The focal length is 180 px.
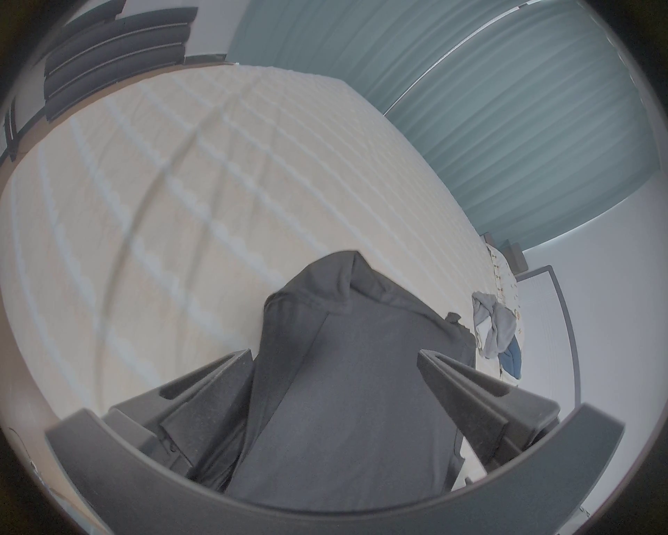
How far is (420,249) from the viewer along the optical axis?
409 mm

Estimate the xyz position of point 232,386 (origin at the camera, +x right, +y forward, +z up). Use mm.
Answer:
(-49, 71, -58)

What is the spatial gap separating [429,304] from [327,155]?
0.380m

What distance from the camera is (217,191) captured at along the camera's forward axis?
0.608 feet

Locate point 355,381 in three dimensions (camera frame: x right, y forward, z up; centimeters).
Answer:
(2.7, 19.7, -13.9)

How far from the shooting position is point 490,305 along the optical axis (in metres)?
0.498

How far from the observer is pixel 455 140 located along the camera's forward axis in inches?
37.35

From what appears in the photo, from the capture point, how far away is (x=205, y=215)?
0.170 m

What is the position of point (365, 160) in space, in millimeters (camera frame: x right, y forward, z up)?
(84, 423, 278)

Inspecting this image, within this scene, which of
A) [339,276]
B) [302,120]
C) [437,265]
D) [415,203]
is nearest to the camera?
[339,276]

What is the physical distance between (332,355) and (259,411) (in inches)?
3.88

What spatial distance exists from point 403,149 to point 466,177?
31.26 inches

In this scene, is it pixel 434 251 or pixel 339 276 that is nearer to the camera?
pixel 339 276

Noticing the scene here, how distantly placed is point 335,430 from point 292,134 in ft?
1.549

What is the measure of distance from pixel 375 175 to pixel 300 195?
0.835 ft

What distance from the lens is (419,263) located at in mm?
381

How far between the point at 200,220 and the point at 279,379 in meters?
0.183

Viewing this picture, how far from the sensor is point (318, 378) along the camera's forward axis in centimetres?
17.6

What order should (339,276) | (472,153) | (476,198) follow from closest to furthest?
(339,276), (472,153), (476,198)

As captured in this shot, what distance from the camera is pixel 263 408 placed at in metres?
0.134

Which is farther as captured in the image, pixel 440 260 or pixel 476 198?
pixel 476 198

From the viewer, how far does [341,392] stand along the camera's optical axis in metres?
0.183

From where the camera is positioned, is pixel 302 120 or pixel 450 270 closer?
pixel 302 120
